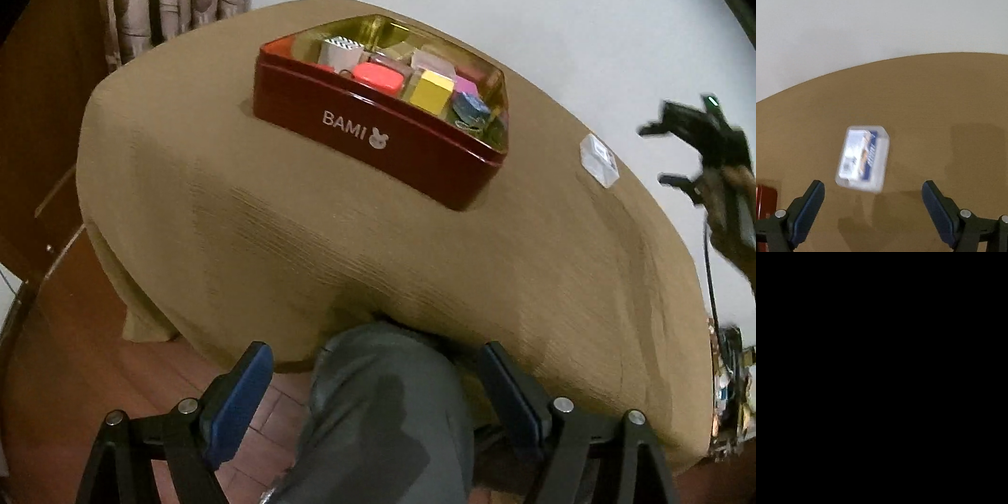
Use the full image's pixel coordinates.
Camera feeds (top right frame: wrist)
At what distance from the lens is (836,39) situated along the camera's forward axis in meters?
0.32

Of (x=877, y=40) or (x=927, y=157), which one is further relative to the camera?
(x=877, y=40)

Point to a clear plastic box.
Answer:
(862, 159)

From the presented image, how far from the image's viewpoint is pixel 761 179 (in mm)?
293

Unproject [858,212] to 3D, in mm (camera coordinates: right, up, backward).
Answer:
(-35, -133, -210)

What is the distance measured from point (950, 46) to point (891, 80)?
0.17 m

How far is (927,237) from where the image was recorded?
17.0 cm

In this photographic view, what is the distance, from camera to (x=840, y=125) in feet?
0.97

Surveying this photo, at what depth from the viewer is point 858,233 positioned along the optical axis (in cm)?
19.4

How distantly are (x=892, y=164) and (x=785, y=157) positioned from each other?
9.70 inches

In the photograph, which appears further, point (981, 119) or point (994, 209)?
point (981, 119)

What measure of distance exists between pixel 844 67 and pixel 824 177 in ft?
0.91

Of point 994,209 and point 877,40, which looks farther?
point 877,40

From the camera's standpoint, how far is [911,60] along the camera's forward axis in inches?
13.10

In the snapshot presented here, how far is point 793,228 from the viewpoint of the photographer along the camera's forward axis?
5.7cm

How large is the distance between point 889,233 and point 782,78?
19.79 inches

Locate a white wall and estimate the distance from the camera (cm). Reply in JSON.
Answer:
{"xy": [875, 27], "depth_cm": 29.4}

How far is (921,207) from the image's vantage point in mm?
194

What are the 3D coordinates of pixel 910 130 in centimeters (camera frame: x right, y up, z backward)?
(4.7, -0.8, -25.4)
